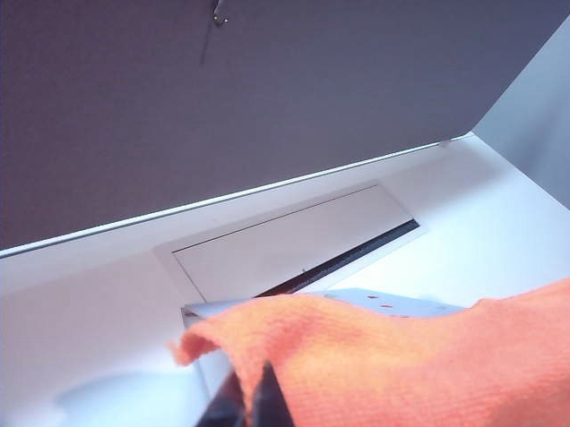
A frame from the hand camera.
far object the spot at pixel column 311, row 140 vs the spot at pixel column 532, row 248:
The spot at pixel column 532, row 248.
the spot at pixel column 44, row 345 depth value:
29.3 centimeters.
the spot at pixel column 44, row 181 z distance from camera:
28.7 centimeters.
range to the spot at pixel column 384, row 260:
51.7 centimeters.
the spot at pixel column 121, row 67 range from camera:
25.7 centimeters.
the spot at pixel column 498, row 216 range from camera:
73.5 centimeters.
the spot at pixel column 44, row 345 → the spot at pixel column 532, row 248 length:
72.9 centimeters.
